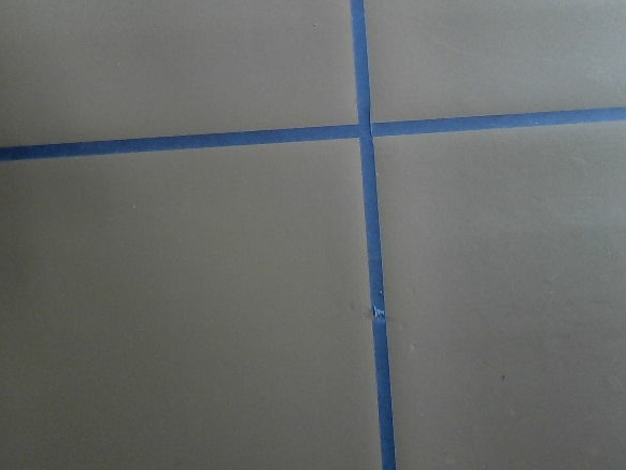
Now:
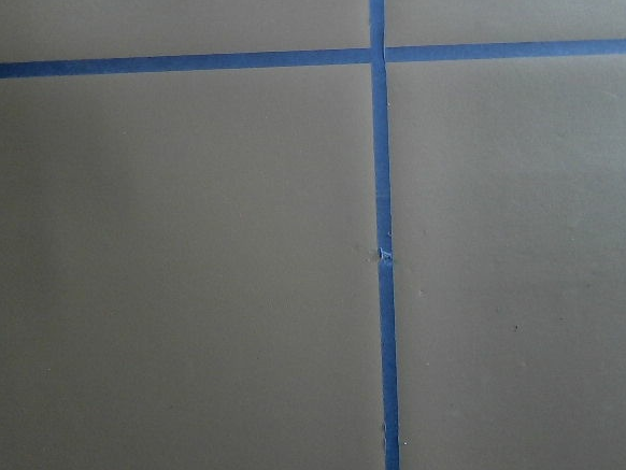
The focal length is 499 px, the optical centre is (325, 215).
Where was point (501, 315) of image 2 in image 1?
[489, 366]
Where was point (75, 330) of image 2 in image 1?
[89, 393]
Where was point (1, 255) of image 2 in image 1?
[18, 324]
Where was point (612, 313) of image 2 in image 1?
[592, 361]
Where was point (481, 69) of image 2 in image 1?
[460, 140]
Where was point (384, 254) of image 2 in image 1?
[377, 311]
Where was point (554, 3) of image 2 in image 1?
[523, 79]
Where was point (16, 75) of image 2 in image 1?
[33, 157]
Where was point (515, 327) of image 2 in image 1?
[503, 377]
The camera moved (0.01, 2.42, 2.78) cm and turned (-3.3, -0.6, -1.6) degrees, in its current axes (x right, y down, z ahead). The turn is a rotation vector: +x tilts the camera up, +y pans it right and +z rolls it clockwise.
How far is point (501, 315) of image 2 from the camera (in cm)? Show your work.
Match in image 1: (489, 366)
Lens distortion: small
With the camera's turn undone = (489, 366) rotated by (3.3, 0.6, 1.6) degrees = (488, 340)
Parallax in y = 340 - 315 = 25 px
Pixels from centre = 340 - 215 = 125 px
Depth = (focal length × move down - pixels from centre × move ahead) / parallax = (499 × 2.42 - 125 × 2.78) / 25 = (1207.58 - 347.5) / 25 = 860.08 / 25 = 34.4 cm
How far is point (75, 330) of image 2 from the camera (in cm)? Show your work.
Match in image 1: (89, 393)
Lens distortion: small
With the camera's turn undone = (89, 393) rotated by (3.3, 0.6, 1.6) degrees = (95, 354)
Parallax in y = 354 - 330 = 24 px
Pixels from centre = 354 - 215 = 139 px
Depth = (focal length × move down - pixels from centre × move ahead) / parallax = (499 × 2.42 - 139 × 2.78) / 24 = (1207.58 - 386.42) / 24 = 821.16 / 24 = 34.2 cm
